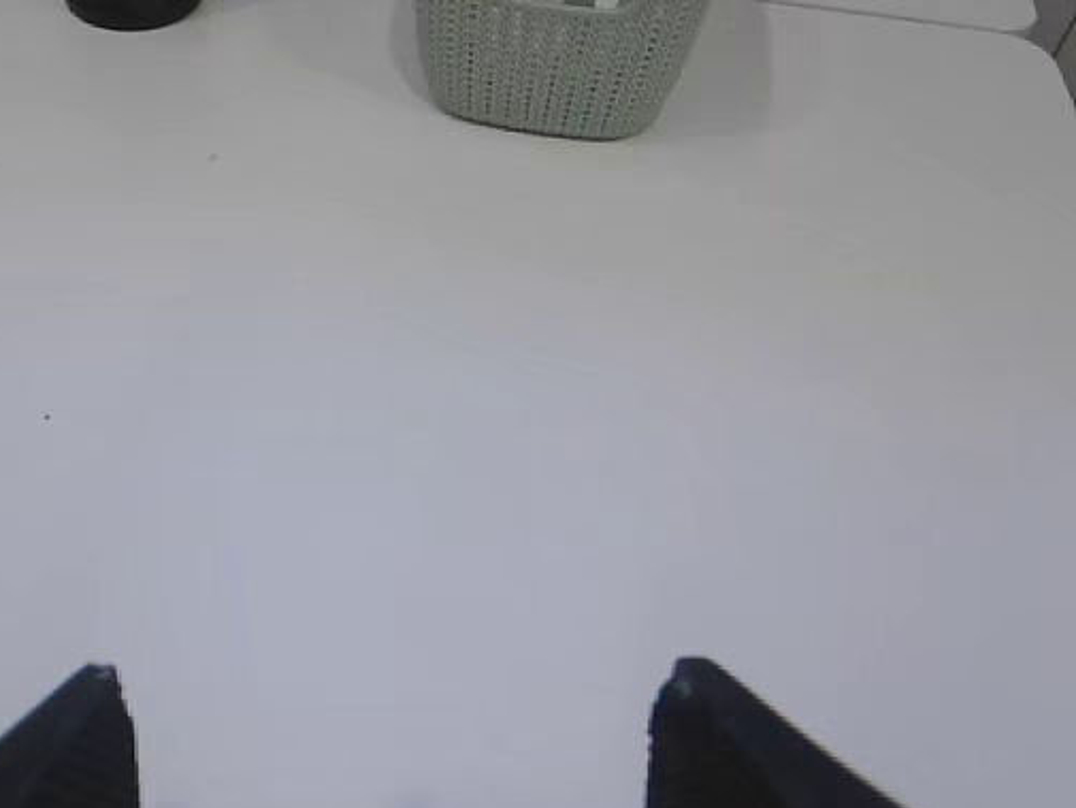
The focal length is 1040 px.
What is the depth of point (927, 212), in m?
0.522
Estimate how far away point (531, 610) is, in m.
0.374
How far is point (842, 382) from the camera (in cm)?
44.9
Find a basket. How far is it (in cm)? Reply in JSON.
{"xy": [559, 60], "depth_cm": 50.6}
